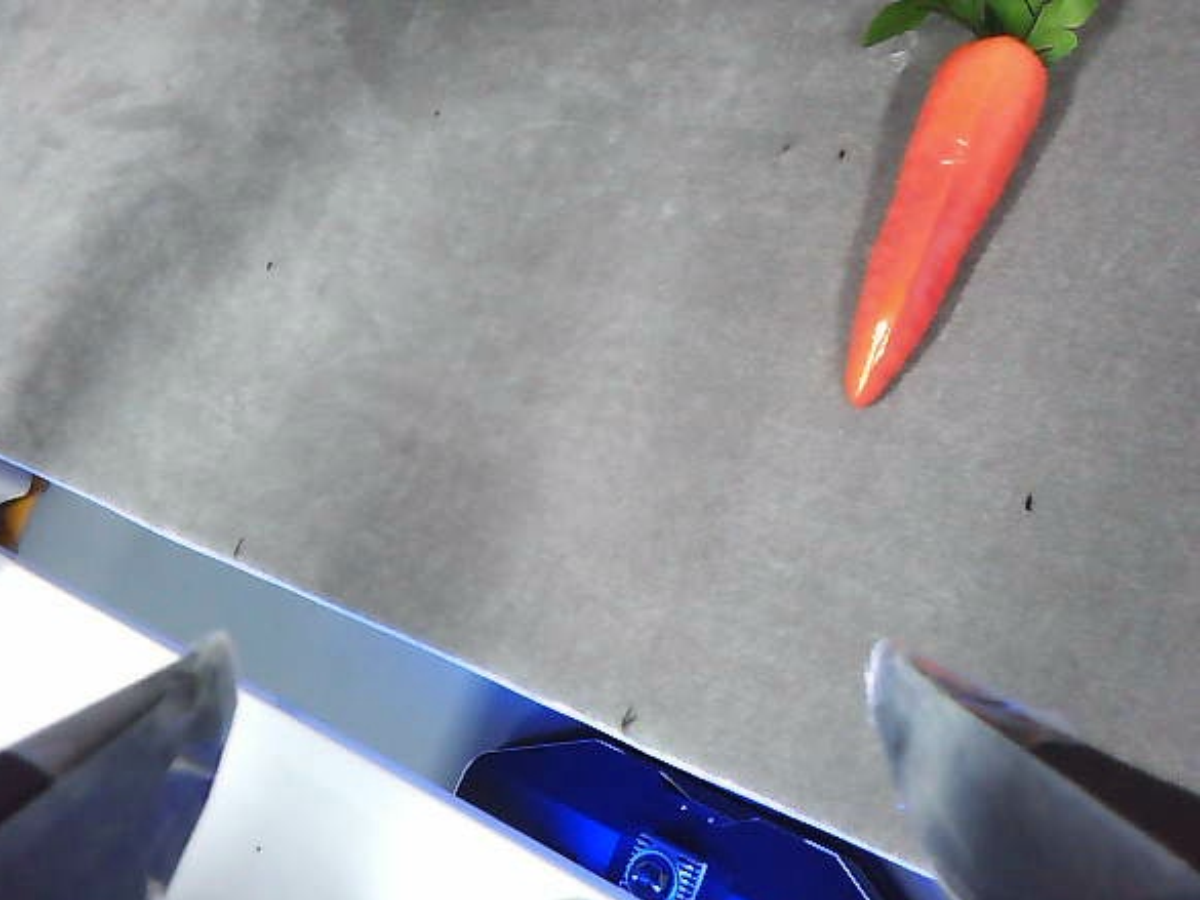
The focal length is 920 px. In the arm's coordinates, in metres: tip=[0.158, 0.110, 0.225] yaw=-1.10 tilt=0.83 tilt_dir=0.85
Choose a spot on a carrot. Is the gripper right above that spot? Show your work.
Carrot: at (950, 206)
Where the gripper would land: (787, 784)
Offset right in the image ≈ 0.079 m
Offset up in the image ≈ 0.193 m
Image right, in the arm's axes = (cos(yaw), sin(yaw)) = (cos(-1.10), sin(-1.10)) = (0.454, -0.891)
Image up, in the arm's axes = (-sin(yaw), cos(yaw)) = (0.891, 0.454)
Move = offset right * image right + offset up * image up = 0.079 * (0.454, -0.891) + 0.193 * (0.891, 0.454) = (0.208, 0.017) m
New position = tip + move = (0.158, 0.110) + (0.208, 0.017) = (0.366, 0.127) m
Length of the move = sqrt(0.208^2 + 0.017^2) = 0.209 m
Lined up (within 0.02 m)? 0.209 >= 0.02, so no
